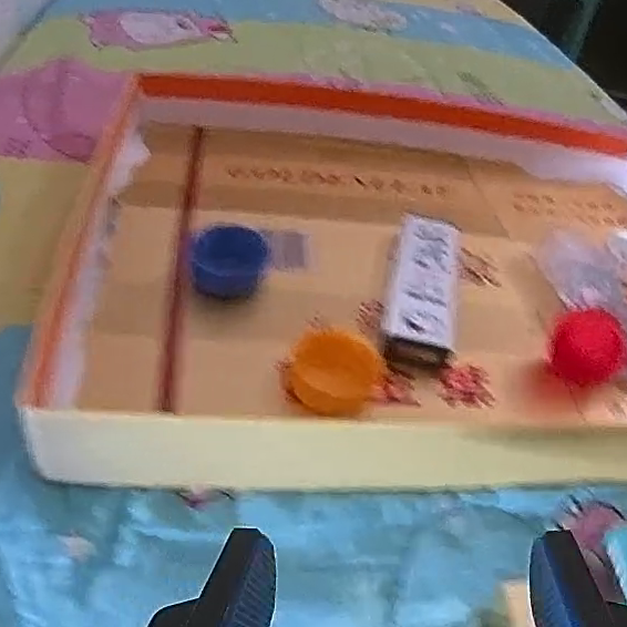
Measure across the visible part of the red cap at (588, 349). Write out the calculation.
Physical size: about 3.1 cm
Edge pixels: (588, 308), (588, 387)
Size in pixels = 387 - 308 = 79 px
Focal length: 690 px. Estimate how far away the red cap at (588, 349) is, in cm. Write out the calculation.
Depth = focal length * physical size / size in pixels = 690 * 3.1 / 79 = 27.1 cm
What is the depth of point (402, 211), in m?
0.319
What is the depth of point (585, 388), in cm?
26.4
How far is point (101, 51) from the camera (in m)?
0.406
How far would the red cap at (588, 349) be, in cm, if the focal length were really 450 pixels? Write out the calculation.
Depth = focal length * physical size / size in pixels = 450 * 3.1 / 79 = 17.7 cm
